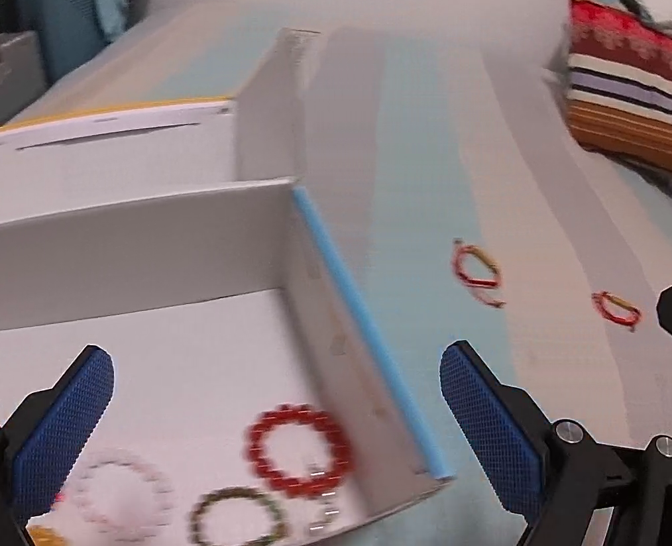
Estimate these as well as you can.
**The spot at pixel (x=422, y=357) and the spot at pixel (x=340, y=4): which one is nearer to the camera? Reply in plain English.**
That would be the spot at pixel (x=422, y=357).

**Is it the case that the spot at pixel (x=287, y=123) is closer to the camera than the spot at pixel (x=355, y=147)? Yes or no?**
Yes

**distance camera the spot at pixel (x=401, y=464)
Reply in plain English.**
20.7 cm, roughly.

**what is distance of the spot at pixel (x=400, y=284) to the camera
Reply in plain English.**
It's 40.9 cm away.

